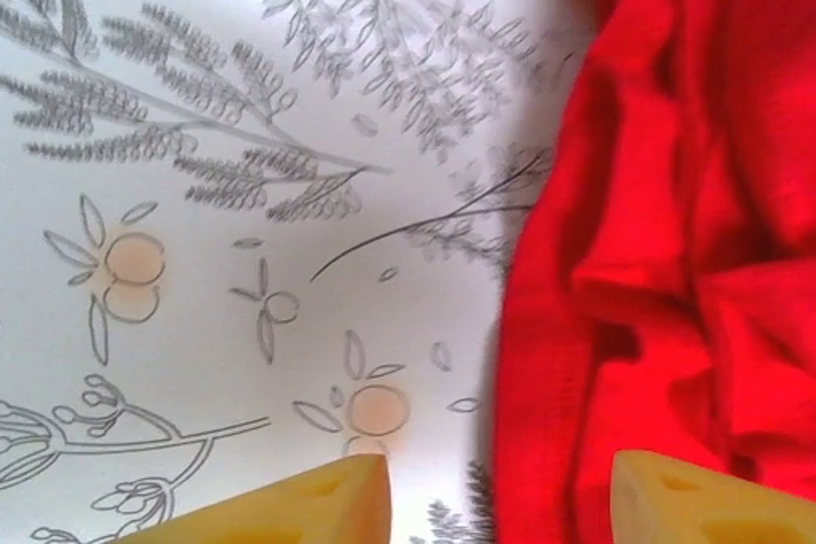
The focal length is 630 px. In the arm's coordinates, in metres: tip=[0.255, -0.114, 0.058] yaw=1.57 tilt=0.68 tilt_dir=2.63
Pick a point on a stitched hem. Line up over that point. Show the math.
Stitched hem: pixel (533, 395)
Spot straight below the gripper: (421, 432)
Error right in the image ≈ 0.025 m
Error up in the image ≈ 0.007 m
Image right, in the arm's axes = (cos(yaw), sin(yaw)) = (cos(1.57), sin(1.57)) = (0.001, 1.000)
Image up, in the arm's axes = (-sin(yaw), cos(yaw)) = (-1.000, 0.001)
Move = error right * image right + error up * image up = 0.025 * (0.001, 1.000) + 0.007 * (-1.000, 0.001) = (-0.007, 0.025) m
Target = tip + move = (0.255, -0.114) + (-0.007, 0.025) = (0.248, -0.089) m
Length of the move = sqrt((-0.007)^2 + 0.025^2) = 0.026 m
Lined up before moving (within 0.02 m)? 0.026 >= 0.02, so no
